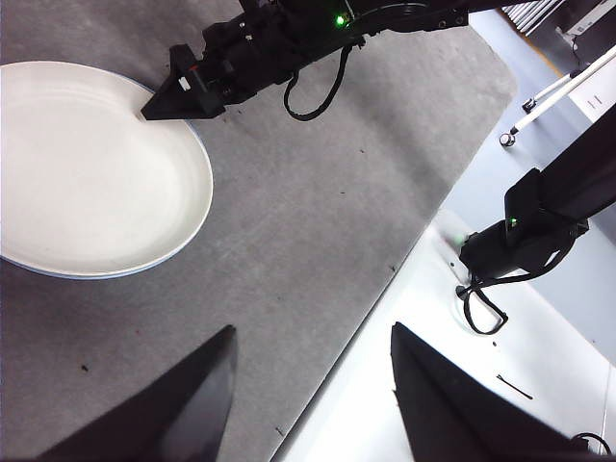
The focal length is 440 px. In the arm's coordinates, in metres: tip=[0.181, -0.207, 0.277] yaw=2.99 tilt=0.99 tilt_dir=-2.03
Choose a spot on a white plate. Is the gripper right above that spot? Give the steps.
White plate: pixel (108, 188)
Where the gripper would land: (169, 445)
Offset right in the picture ≈ -0.088 m
Offset up in the picture ≈ 0.184 m
Picture right, in the arm's axes = (cos(yaw), sin(yaw)) = (cos(2.99), sin(2.99)) = (-0.989, 0.151)
Picture up, in the arm's axes = (-sin(yaw), cos(yaw)) = (-0.151, -0.989)
Move = offset right × picture right + offset up × picture up = -0.088 × (-0.989, 0.151) + 0.184 × (-0.151, -0.989) = (0.059, -0.195) m
Goal = tip + move = (0.181, -0.207) + (0.059, -0.195) = (0.240, -0.402) m
Distance to move = √(0.059² + (-0.195)²) = 0.204 m
Lined up (within 0.02 m)? 0.204 ≥ 0.02, so no
